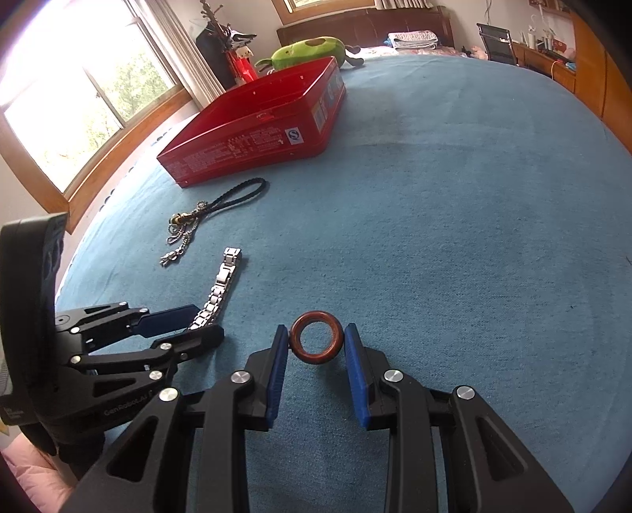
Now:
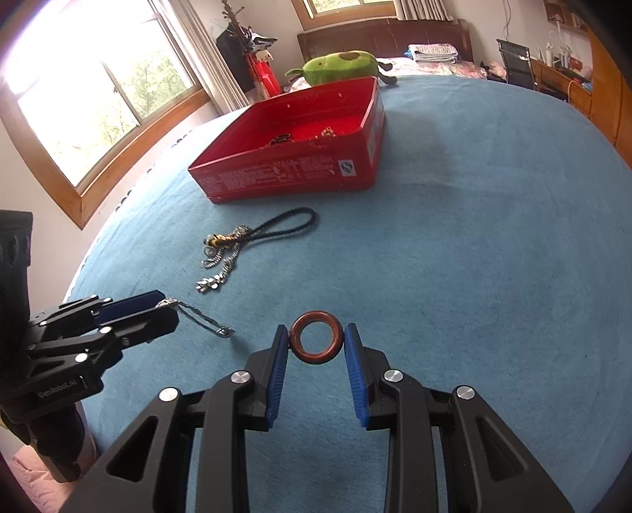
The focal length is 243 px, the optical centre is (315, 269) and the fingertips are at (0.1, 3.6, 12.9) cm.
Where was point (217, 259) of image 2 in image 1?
[179, 235]
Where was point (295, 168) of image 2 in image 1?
[248, 143]
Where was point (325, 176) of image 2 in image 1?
[276, 146]
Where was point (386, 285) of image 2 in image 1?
[325, 235]
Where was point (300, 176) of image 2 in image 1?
[254, 150]
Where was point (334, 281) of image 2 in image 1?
[276, 237]
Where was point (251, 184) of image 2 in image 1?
[211, 164]
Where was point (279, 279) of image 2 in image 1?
[229, 244]
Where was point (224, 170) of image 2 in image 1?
[187, 153]
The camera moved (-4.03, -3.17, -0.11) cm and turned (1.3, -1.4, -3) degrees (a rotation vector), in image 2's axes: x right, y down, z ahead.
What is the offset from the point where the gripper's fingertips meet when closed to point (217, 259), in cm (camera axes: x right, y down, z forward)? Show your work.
In image 1: (179, 235)
Lens distortion: too large to triangulate
Estimated depth ≈ 25.5 cm
Right of the camera ≈ -10.9 cm
Down from the camera ≈ -1.1 cm
Offset = (right, down, depth) - fingertips = (-10.9, -1.1, 25.5) - (0.1, 3.6, 12.9) = (-11.0, -4.7, 12.6) cm
Is that point where the fingertips would close? no
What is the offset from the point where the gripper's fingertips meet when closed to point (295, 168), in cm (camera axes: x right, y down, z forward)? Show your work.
In image 1: (248, 143)
Lens distortion: too large to triangulate
Estimated depth ≈ 24.4 cm
Right of the camera ≈ -2.2 cm
Down from the camera ≈ -10.8 cm
Offset = (right, down, depth) - fingertips = (-2.2, -10.8, 24.4) - (0.1, 3.6, 12.9) = (-2.3, -14.4, 11.5) cm
Is that point where the fingertips would close? no
